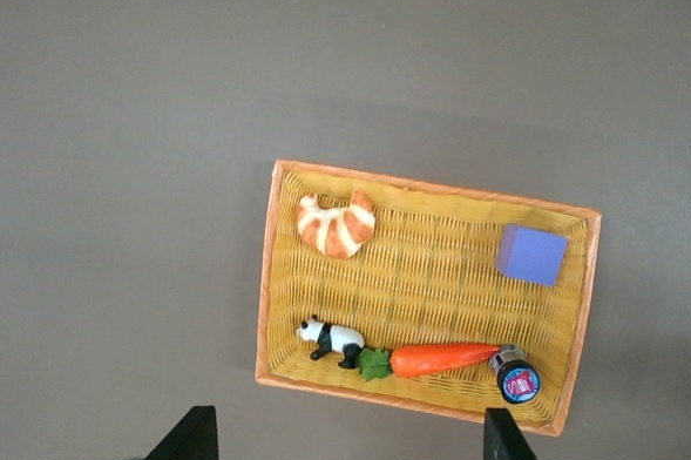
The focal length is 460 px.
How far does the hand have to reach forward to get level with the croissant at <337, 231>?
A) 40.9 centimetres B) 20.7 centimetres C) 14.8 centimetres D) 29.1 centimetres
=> A
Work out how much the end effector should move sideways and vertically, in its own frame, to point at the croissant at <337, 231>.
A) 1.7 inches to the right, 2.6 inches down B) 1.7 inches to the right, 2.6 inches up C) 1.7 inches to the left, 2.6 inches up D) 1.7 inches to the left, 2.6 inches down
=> C
